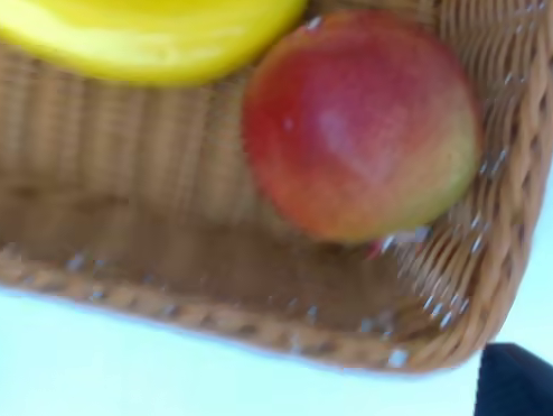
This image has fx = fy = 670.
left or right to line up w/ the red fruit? Right.
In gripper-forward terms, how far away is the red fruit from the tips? 11.7 cm.
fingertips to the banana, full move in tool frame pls Left 1.0 cm / up 4.0 cm / forward 15.5 cm.
